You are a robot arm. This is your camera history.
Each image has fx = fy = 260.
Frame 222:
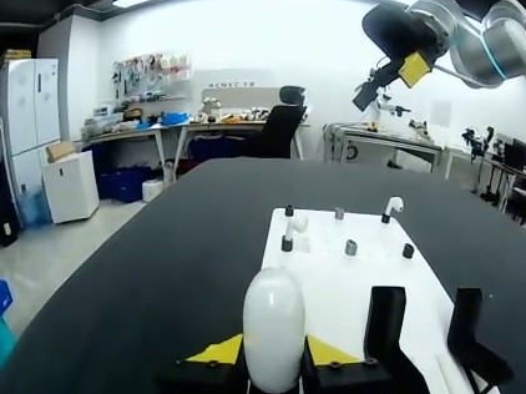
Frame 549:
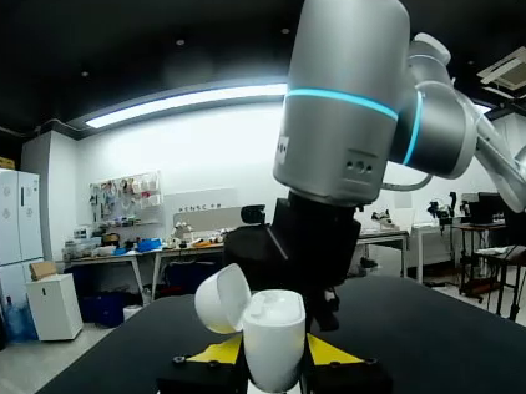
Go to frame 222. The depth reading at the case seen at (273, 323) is 0.09 m.
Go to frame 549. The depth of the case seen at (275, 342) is 0.08 m.
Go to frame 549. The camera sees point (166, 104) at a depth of 2.87 m.
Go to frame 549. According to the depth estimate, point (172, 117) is 3.32 m from the camera.
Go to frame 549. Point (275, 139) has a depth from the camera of 3.25 m.
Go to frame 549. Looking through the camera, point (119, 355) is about 0.32 m away.
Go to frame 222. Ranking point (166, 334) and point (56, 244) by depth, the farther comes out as point (56, 244).
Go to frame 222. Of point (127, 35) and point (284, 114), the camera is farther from point (127, 35).
